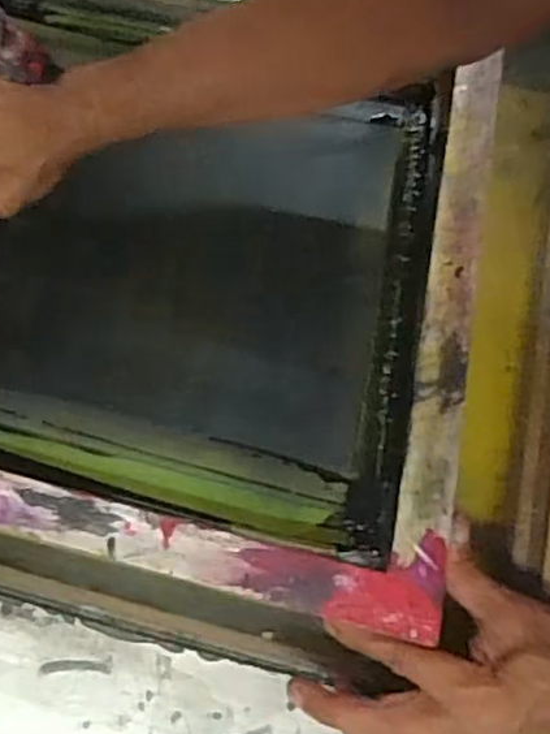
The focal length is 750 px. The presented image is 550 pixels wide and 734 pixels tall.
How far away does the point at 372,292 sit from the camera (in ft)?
1.662

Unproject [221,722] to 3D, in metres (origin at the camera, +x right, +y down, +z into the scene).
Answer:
(-0.034, 0.201, 0.462)

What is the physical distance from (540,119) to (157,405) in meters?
0.349

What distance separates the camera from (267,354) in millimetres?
499

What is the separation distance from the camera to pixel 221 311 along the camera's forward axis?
0.507 metres

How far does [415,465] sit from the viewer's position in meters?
0.448

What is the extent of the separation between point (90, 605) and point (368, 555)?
0.170 meters

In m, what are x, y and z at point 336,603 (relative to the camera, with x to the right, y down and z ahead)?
(0.030, 0.123, 0.429)

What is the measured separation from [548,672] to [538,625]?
0.022 meters

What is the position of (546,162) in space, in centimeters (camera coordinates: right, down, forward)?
(19.5, -15.2, 55.8)

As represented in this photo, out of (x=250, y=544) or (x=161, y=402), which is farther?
(x=161, y=402)

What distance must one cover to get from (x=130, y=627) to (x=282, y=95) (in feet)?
1.072

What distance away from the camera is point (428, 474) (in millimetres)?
448

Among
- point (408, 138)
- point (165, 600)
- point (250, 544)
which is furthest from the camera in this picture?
point (408, 138)

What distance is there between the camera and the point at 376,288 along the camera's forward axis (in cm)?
50.8

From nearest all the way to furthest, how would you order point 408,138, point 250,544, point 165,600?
point 250,544 < point 165,600 < point 408,138

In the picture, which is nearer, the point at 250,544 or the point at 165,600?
the point at 250,544

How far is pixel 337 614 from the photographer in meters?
0.429

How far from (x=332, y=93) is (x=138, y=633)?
0.336 m

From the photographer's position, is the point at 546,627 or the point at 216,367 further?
the point at 216,367

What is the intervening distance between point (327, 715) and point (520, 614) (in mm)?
116

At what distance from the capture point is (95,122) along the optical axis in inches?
16.36

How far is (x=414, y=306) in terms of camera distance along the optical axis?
502mm
